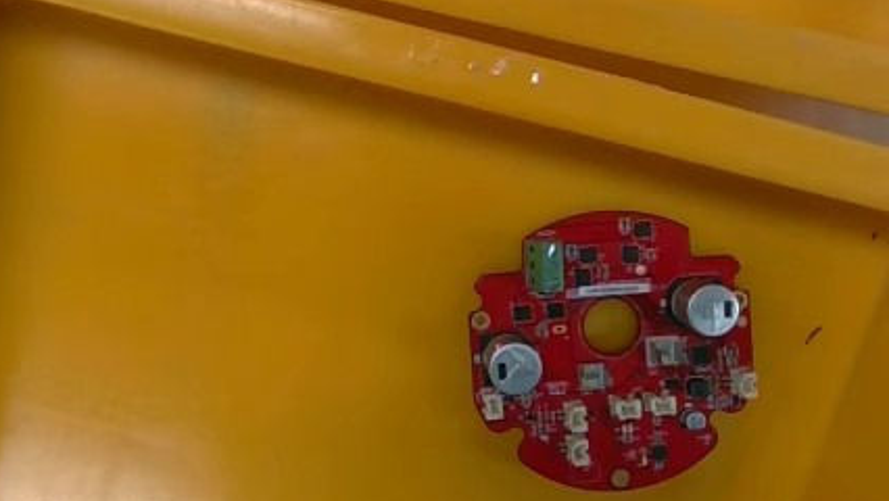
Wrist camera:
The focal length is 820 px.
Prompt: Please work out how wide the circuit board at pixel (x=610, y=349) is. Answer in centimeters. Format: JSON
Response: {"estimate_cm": 8.9}

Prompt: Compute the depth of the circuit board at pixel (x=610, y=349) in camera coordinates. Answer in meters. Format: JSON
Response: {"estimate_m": 0.269}

